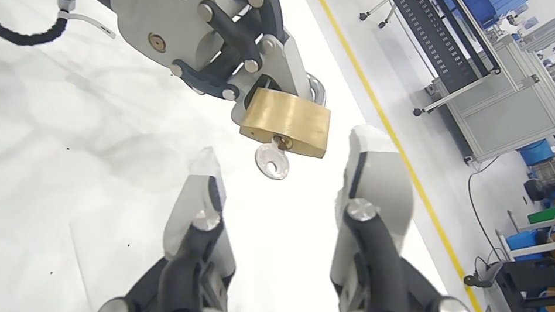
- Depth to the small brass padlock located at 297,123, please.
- ~5.9 in.
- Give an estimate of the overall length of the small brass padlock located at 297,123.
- ~1.9 in.
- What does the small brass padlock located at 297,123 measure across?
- ~1.2 in.
